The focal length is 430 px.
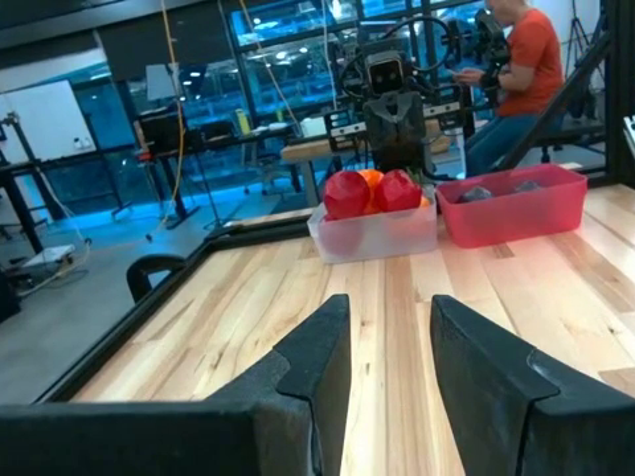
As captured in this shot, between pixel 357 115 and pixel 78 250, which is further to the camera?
pixel 78 250

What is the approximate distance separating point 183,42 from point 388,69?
3.585 m

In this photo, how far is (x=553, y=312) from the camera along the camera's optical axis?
15.43 inches

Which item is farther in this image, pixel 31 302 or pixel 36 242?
pixel 36 242

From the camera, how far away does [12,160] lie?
3.621m

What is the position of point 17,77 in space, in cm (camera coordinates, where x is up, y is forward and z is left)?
(137.3, 385.2, 254.9)

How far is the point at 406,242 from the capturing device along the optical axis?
0.589 meters

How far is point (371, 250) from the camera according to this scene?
23.76 inches

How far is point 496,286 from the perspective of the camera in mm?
462

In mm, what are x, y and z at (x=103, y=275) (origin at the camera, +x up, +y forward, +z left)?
(-298, 3497, 1674)

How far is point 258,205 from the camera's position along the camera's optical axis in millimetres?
3517

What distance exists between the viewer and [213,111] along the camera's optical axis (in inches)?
148.33

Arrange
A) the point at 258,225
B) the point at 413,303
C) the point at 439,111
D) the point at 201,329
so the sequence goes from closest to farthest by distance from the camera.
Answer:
1. the point at 413,303
2. the point at 201,329
3. the point at 439,111
4. the point at 258,225

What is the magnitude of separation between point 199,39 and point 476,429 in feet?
13.303

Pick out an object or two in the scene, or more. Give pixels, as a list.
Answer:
- orange shirt [532, 60]

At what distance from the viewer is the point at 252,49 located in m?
3.614

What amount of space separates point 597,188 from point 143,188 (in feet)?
12.895

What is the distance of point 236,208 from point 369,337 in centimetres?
337.6
